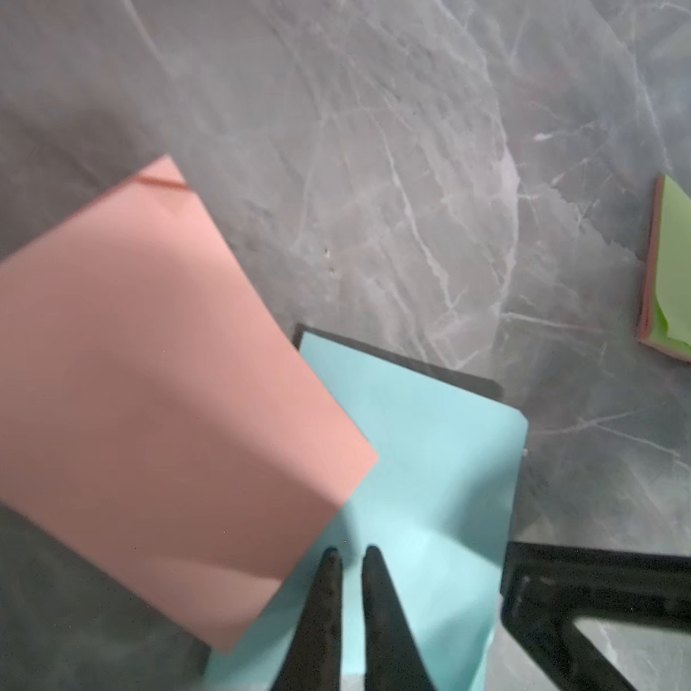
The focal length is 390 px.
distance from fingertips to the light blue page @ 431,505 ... 27 mm
